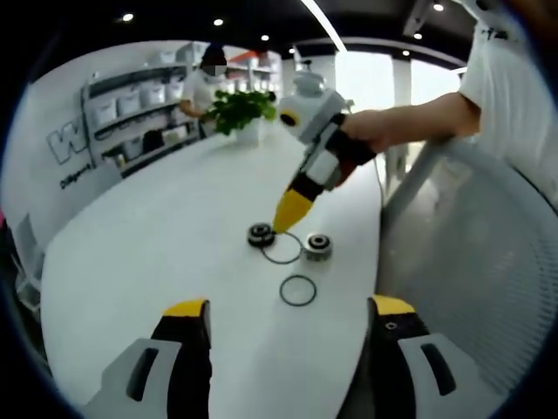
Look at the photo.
Who's farther from the camera here, the point at 133,210 or the point at 158,147? Use a full sentence.
Given the point at 133,210 and the point at 158,147, the farther one from the lens is the point at 158,147.
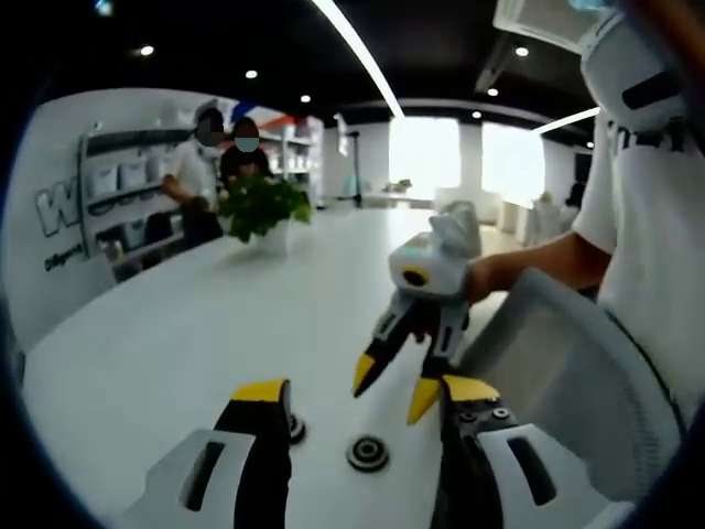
Who's farther from the camera here, the point at 434,440 or the point at 552,349? Use a full sentence.
Given the point at 434,440 and the point at 552,349, the farther one from the lens is the point at 434,440.
